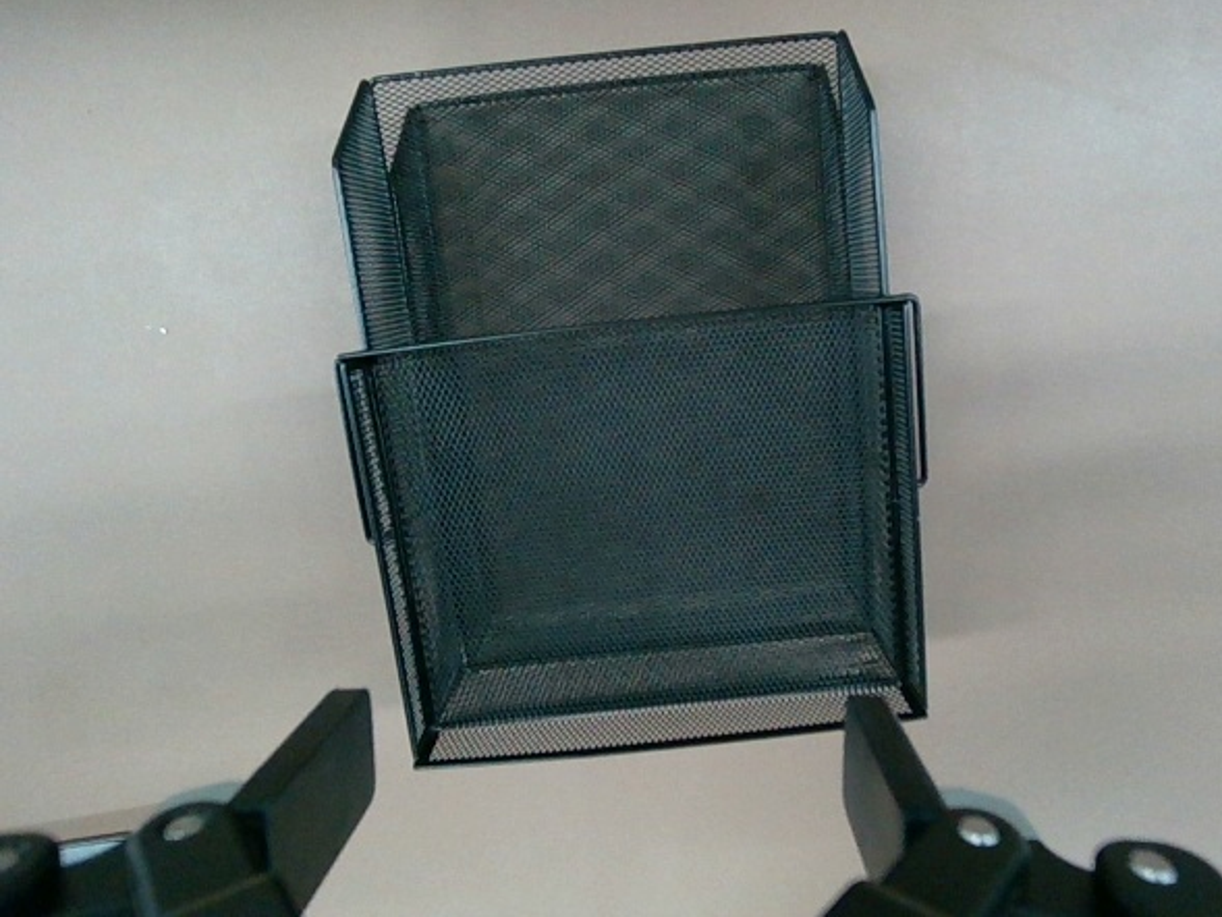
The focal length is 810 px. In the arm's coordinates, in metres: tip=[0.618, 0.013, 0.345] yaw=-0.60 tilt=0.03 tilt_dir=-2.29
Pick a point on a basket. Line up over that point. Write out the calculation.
Basket: pixel (644, 528)
Going straight down, the gripper lands at: (647, 444)
Error right in the image ~ -0.004 m
Error up in the image ~ -0.053 m
Image right, in the arm's axes = (cos(yaw), sin(yaw)) = (cos(-0.60), sin(-0.60)) = (0.825, -0.565)
Image up, in the arm's axes = (-sin(yaw), cos(yaw)) = (0.565, 0.825)
Move = error right * image right + error up * image up = -0.004 * (0.825, -0.565) + (-0.053) * (0.565, 0.825) = (-0.033, -0.041) m
Target = tip + move = (0.618, 0.013) + (-0.033, -0.041) = (0.585, -0.028) m
Distance to move = sqrt((-0.033)**2 + (-0.041)**2) = 0.053 m
Lined up before the move (within 0.02 m)? 0.053 >= 0.02, so no
